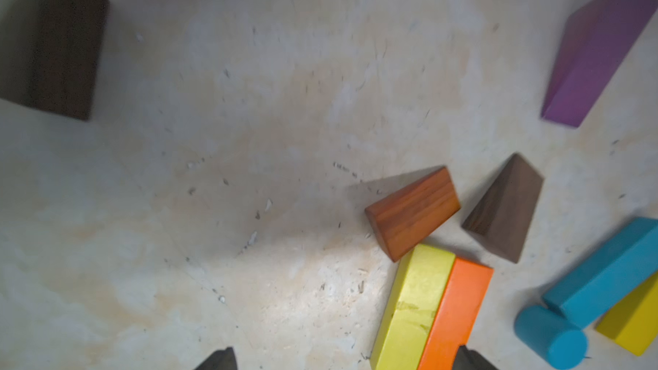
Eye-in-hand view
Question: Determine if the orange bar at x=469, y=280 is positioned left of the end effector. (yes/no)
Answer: No.

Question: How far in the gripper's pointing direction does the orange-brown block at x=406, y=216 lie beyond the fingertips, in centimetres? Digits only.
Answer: 6.2

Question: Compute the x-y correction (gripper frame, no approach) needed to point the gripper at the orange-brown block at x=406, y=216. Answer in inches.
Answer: 1.5 to the right; 1.1 up

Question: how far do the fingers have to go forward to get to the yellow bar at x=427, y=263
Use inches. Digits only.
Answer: 2.4

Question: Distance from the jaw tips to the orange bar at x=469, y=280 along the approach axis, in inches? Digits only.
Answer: 2.4

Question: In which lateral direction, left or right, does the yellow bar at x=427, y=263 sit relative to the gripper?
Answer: right

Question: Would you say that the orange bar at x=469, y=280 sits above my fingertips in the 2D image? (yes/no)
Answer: Yes.

